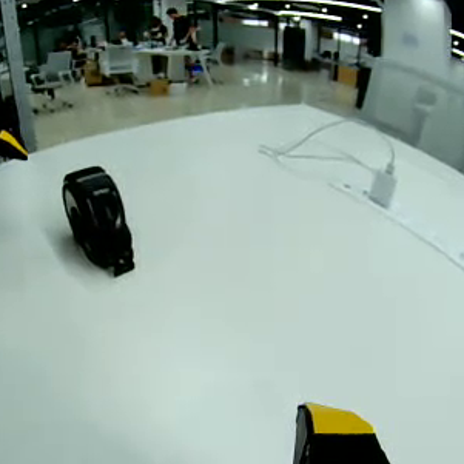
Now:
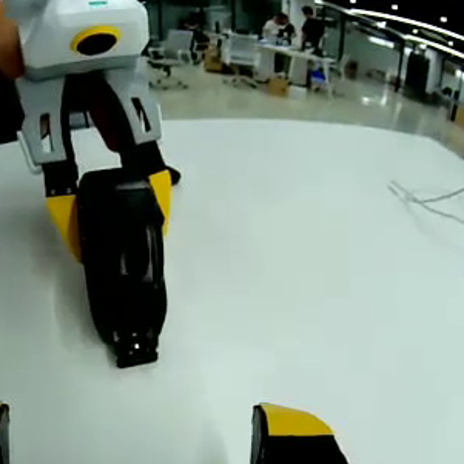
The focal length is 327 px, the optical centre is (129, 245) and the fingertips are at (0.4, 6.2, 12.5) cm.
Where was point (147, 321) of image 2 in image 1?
[123, 247]
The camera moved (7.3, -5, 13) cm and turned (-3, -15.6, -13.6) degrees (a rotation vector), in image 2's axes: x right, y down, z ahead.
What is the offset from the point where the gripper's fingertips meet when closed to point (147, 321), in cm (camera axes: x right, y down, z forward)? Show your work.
In image 1: (123, 247)
Lens distortion: small
Without the rotation = (123, 247) rotated by (3, 15.6, 13.6) degrees = (215, 239)
Parallax in y = 239 − 321 = -82 px
Pixels from centre = 239 − 245 = -6 px
Depth = (focal length × move down − pixels from centre × move ahead) / parallax = (327 × (-5) − (-6) × 13) / (-82) = (-1635 − (-78)) / (-82) = -1557 / (-82) = 19.0 cm
Right of the camera = (x − centre x) × depth / focal length = (147 − 129) × 19.0 / 327 = 1.0 cm
Down from the camera = (y − centre y) × depth / focal length = (321 − 245) × 19.0 / 327 = 4.4 cm
From the fingertips = (right, down, depth) − fingertips = (1.0, 4.4, 19.0) − (0.4, 6.2, 12.5) = (0.6, -1.8, 6.5) cm
If I closed now, would that point be between the fingertips? no
